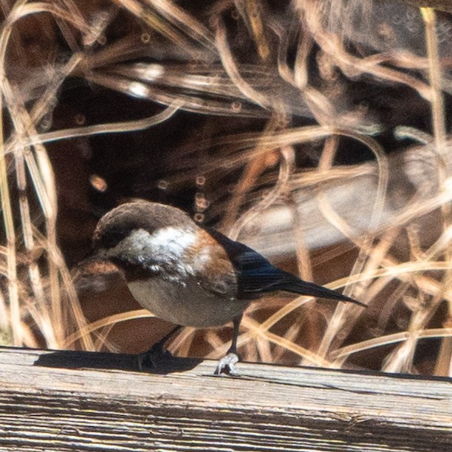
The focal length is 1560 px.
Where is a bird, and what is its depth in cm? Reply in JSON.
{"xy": [190, 272], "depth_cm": 54.6}
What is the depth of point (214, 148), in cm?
67.3
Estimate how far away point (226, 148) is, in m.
0.669
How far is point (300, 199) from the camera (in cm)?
64.0
